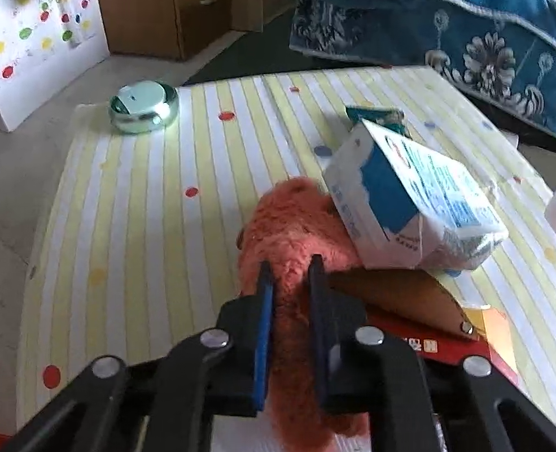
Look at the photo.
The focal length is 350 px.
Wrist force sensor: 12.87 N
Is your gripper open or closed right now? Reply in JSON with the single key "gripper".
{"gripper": "open"}
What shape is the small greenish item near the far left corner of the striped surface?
It is round and flat, like a short disc.
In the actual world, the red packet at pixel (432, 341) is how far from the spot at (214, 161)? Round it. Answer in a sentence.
The distance of the red packet at pixel (432, 341) from the spot at (214, 161) is about 20 centimeters.
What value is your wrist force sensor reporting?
12.87 N
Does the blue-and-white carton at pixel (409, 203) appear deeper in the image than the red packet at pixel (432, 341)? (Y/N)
N
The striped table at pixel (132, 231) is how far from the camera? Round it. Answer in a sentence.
From the viewpoint of this photo, the striped table at pixel (132, 231) is 22 centimeters away.
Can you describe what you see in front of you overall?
I see a surface with pale stripes, with a fuzzy reddish item lying across the middle. A box and some red and brown items are grouped on the right, and a small tin sits off to the left. My dark gripper fingers are in the foreground.
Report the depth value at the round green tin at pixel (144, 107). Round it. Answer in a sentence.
The distance from the camera to the round green tin at pixel (144, 107) is 28 centimeters.
